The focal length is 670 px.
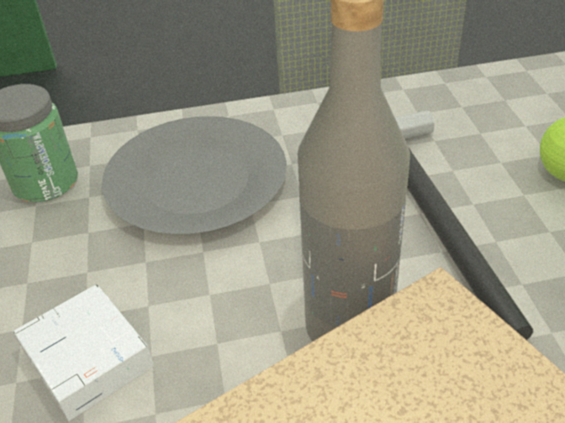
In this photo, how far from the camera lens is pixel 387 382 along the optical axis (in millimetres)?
424

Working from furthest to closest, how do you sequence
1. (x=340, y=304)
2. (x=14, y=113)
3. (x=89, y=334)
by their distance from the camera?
(x=14, y=113), (x=89, y=334), (x=340, y=304)

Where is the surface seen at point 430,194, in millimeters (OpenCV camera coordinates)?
(146, -17, 657)

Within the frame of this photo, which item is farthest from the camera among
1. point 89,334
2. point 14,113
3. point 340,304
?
point 14,113

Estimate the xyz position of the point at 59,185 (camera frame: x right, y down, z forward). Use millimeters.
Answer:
(-235, -27, 709)

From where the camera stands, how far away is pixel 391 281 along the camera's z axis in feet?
1.66

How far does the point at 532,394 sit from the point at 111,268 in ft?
1.30

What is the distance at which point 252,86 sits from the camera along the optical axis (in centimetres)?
250.0

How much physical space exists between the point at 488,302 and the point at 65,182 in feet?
1.46

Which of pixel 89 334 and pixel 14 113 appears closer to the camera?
pixel 89 334

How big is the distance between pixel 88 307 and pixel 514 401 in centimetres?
34.7

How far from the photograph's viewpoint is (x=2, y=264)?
25.71 inches

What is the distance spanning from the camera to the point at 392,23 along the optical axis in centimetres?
187.7

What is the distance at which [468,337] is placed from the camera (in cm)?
44.5

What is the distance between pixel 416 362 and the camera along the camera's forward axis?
433 mm

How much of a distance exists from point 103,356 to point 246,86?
205.9cm

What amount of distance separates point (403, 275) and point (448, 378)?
0.648 ft

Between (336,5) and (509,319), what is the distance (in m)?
0.31

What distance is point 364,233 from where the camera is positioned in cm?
45.3

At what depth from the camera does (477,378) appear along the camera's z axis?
422 mm

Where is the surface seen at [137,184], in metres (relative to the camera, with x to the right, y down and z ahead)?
(-0.155, -0.029, 0.721)
